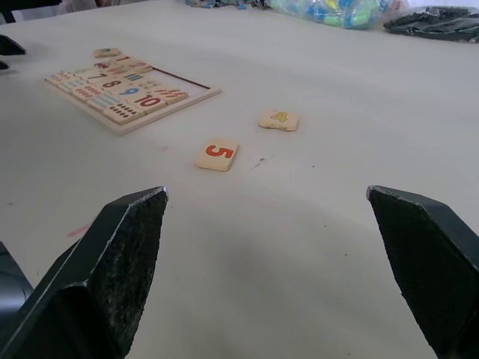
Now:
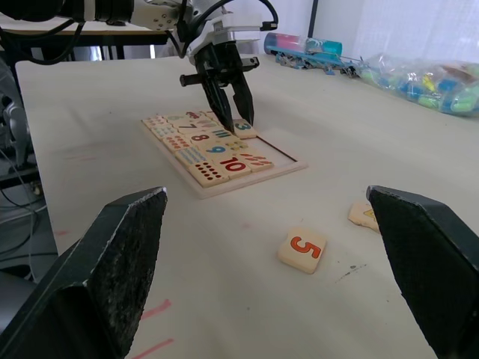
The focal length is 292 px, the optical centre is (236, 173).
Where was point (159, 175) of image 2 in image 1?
[74, 123]
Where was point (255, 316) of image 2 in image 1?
[179, 210]
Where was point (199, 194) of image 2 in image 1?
[117, 131]
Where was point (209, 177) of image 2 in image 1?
[125, 115]
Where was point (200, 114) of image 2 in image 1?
[110, 63]
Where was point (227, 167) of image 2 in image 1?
[142, 103]
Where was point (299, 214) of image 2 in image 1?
[214, 129]
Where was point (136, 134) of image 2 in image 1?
[42, 92]
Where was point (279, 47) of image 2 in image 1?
out of view
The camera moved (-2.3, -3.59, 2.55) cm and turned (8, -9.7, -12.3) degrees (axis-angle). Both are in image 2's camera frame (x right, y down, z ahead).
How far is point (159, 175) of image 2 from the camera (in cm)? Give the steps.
In image 1: (74, 123)
Lens distortion: small
Without the rotation = (74, 123) rotated by (-8, 9.7, 12.3) degrees = (144, 141)
Shift in y = 141 - 175 = -34 px
Pixels from centre = 141 - 173 = -32 px
Depth = (focal length · move down - pixels from centre · move ahead) / shift = (292 · (-3.59) - (-32) · 2.55) / (-34) = (-1048.28 - (-81.6)) / (-34) = -966.68 / (-34) = 28.4 cm
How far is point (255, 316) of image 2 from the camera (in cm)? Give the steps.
In image 1: (179, 210)
Lens distortion: small
Without the rotation = (179, 210) rotated by (-8, 9.7, 12.3) degrees = (217, 243)
Shift in y = 243 - 316 = -73 px
Pixels from centre = 243 - 173 = 70 px
Depth = (focal length · move down - pixels from centre · move ahead) / shift = (292 · (-3.59) - 70 · 2.55) / (-73) = (-1048.28 - 178.5) / (-73) = -1226.78 / (-73) = 16.8 cm
